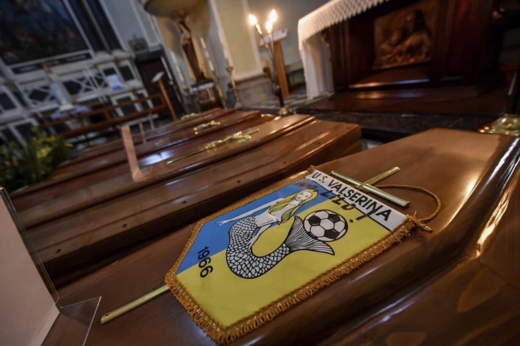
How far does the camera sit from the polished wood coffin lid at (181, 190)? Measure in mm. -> 859 mm
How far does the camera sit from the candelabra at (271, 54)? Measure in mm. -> 2421 mm
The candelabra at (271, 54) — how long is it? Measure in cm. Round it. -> 100 cm
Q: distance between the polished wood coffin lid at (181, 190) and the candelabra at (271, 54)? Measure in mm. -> 2025 mm
